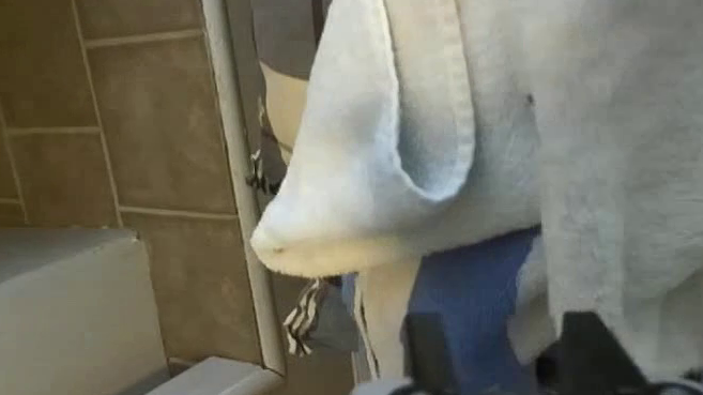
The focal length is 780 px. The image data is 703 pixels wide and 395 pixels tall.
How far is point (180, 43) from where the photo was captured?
104.0 cm

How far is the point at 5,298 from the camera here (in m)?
0.976

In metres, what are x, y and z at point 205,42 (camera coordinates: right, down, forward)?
(-0.183, -0.194, 1.010)

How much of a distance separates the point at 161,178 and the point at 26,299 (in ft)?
0.810

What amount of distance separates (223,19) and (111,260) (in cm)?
37.5

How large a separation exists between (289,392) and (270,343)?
78 mm

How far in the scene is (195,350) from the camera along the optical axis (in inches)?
46.15

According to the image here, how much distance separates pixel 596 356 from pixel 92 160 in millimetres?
1145

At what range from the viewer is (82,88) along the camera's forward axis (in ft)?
3.830

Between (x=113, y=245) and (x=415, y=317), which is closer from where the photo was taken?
(x=415, y=317)

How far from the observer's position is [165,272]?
3.835 feet

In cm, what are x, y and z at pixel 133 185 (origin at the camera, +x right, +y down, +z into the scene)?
(-32.0, -1.6, 116.4)

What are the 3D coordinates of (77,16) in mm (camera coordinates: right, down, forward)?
(-384, -252, 1133)

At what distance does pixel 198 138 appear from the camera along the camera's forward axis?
1.066 m

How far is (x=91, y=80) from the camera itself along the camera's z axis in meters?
1.153

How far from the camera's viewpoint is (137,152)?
1.140 metres

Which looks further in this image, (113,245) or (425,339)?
(113,245)

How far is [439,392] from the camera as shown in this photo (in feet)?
0.417

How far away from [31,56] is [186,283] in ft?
1.372

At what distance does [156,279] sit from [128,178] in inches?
6.17
